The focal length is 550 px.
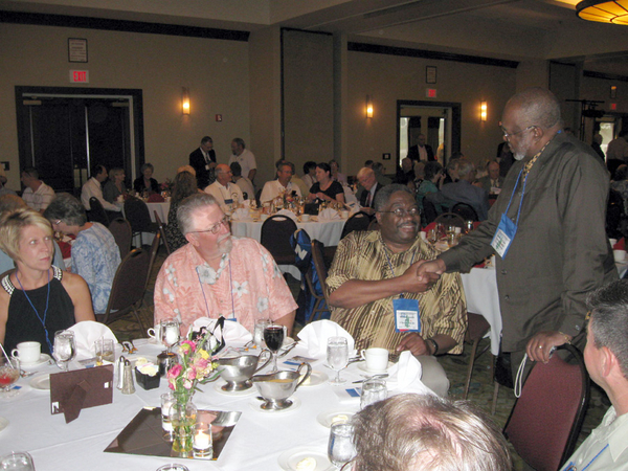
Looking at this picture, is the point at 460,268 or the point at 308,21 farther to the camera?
the point at 308,21

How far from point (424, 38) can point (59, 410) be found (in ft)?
41.9

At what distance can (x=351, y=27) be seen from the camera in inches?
440

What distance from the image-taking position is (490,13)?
12805 millimetres

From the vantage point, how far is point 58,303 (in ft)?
8.66

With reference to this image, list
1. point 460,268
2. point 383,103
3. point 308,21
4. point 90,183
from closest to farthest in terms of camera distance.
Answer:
point 460,268 → point 90,183 → point 308,21 → point 383,103

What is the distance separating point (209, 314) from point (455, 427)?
6.79 feet

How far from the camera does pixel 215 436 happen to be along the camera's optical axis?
5.00 ft

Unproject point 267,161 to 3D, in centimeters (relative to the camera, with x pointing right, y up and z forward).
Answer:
(-97, 154, 1147)

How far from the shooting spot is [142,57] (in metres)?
10.7

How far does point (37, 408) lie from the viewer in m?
1.73

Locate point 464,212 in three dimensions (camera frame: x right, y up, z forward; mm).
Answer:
(1785, 267, 6547)

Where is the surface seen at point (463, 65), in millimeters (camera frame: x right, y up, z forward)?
(4182, 4768, 15445)

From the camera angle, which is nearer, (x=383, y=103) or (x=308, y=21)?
(x=308, y=21)

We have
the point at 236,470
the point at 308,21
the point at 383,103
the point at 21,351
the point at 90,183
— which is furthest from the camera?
the point at 383,103

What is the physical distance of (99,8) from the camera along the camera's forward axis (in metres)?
9.31

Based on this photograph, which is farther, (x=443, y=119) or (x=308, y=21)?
(x=443, y=119)

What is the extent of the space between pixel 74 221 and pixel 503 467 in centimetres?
366

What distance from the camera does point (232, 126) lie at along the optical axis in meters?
11.8

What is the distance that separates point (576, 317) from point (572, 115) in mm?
15825

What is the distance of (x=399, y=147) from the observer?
1454 cm

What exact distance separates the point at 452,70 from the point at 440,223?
11081 mm

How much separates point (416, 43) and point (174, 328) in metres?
12.2
